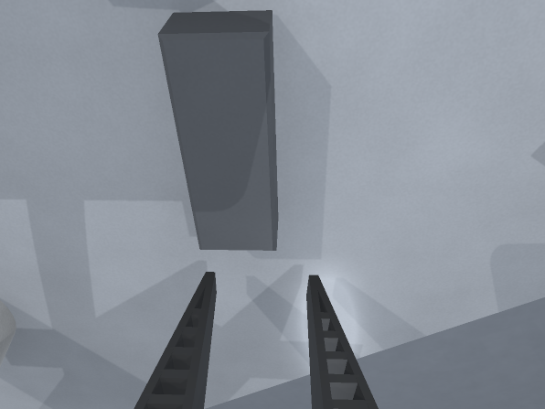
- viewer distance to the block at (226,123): 9.9 cm
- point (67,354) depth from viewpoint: 19.7 cm
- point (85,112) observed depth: 11.6 cm
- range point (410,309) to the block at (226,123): 10.7 cm
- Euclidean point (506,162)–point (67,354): 19.2 cm
